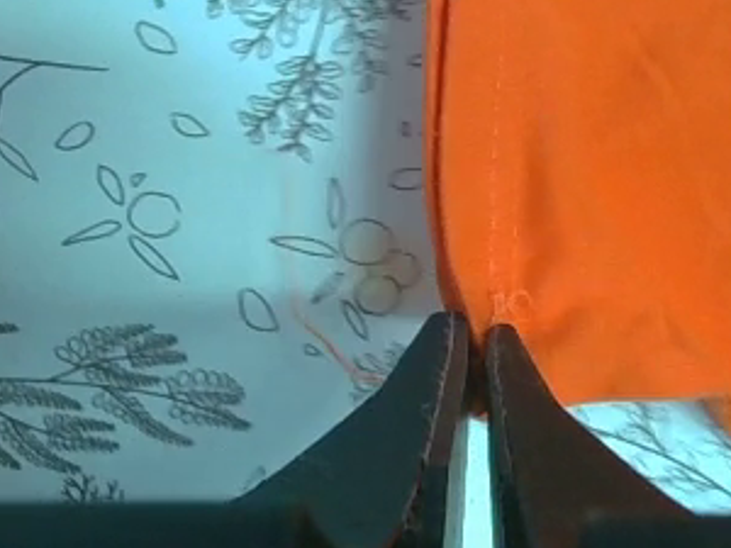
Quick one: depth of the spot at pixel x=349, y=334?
approx. 17.5 cm
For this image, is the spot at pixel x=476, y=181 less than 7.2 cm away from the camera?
no
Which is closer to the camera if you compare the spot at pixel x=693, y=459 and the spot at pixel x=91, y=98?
the spot at pixel x=91, y=98
